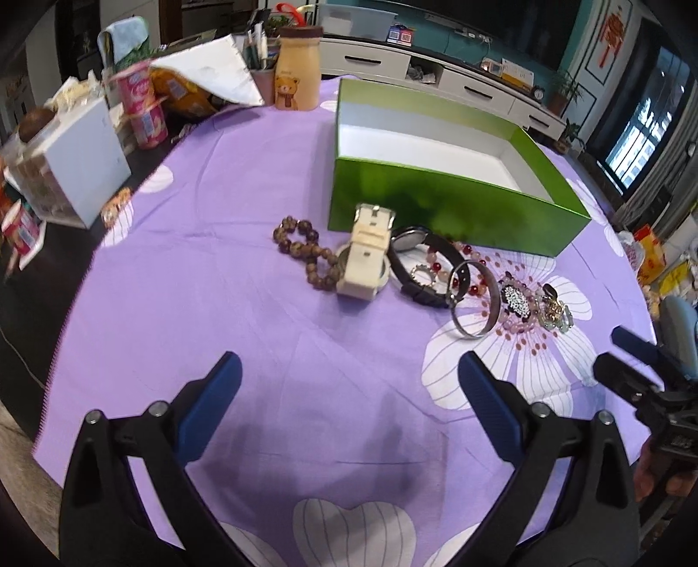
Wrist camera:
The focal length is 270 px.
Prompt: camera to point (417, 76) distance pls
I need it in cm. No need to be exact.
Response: ~142 cm

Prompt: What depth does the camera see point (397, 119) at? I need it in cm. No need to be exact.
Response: ~32 cm

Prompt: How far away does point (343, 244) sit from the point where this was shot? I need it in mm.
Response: ~218 mm

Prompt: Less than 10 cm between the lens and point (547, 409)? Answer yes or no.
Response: yes

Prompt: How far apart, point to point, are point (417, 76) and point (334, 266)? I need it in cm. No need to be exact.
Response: ~191 cm

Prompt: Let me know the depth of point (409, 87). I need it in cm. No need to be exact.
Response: ~146 cm

